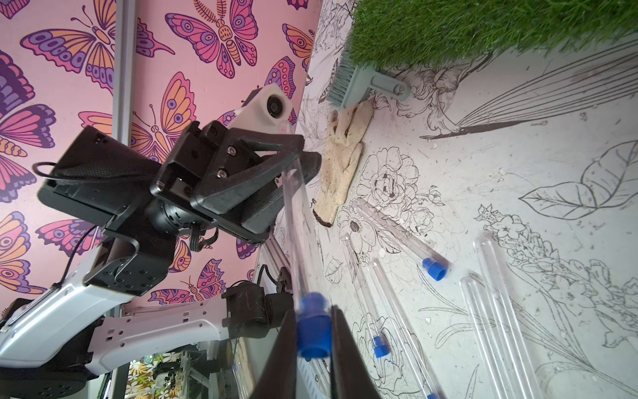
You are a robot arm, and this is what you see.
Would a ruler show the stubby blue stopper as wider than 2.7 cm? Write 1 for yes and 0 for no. 0
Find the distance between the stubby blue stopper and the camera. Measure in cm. 8 cm
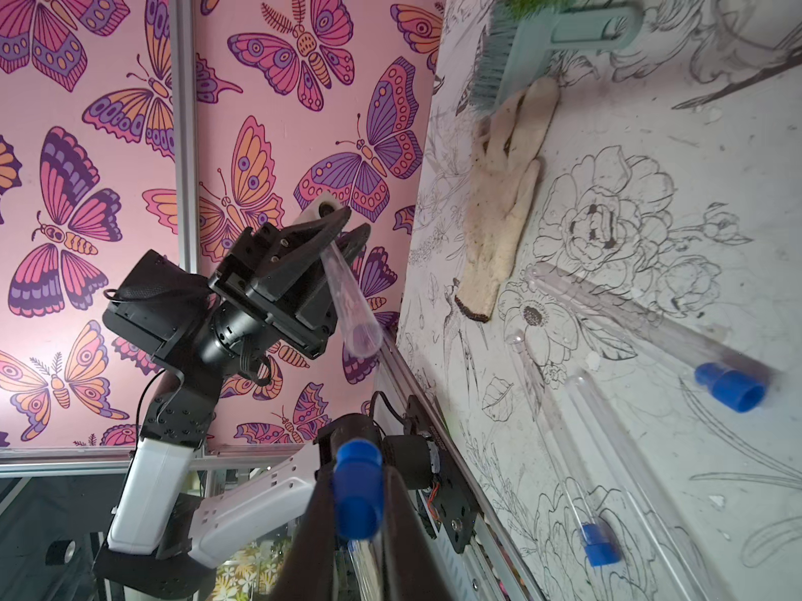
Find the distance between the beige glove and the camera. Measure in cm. 32 cm
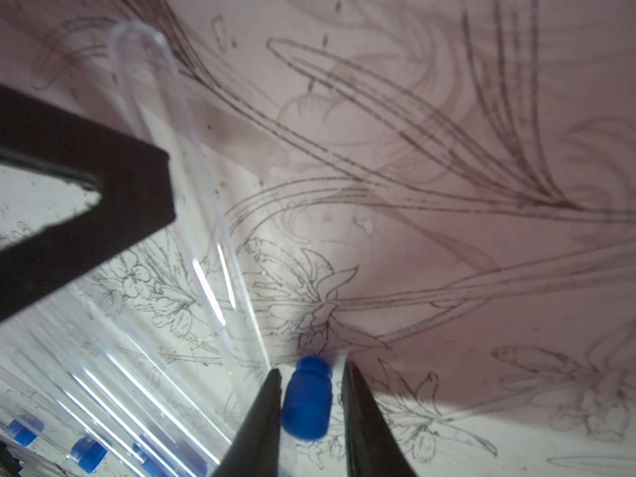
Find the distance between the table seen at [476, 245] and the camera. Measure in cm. 6 cm
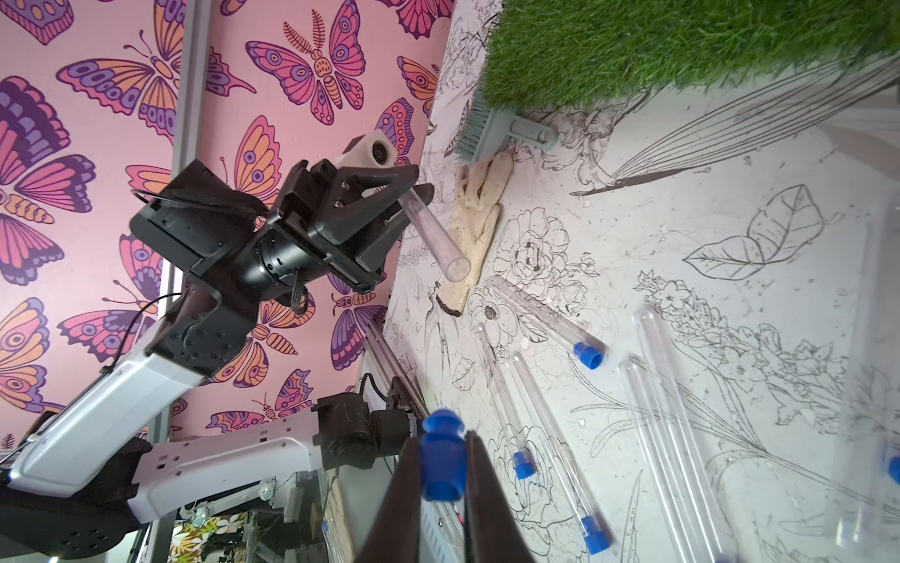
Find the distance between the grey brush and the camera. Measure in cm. 42 cm
